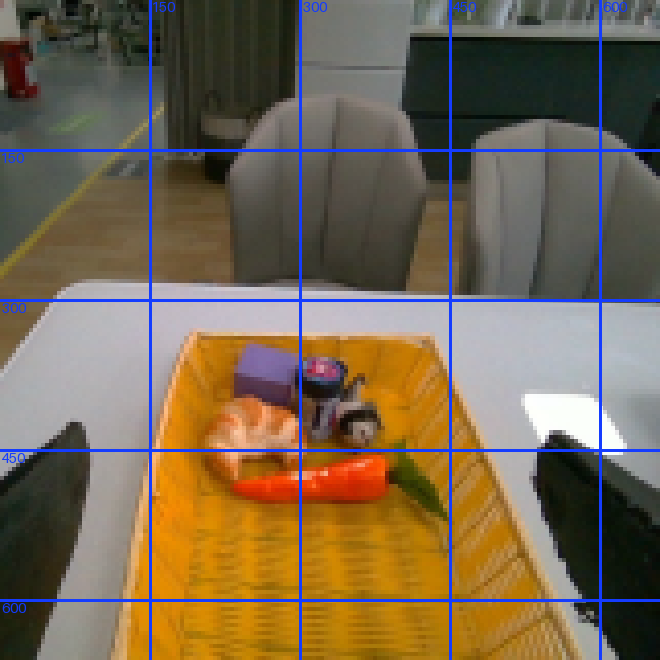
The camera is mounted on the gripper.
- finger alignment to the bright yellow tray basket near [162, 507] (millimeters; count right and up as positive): (-83, -271)
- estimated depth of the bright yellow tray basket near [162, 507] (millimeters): 440
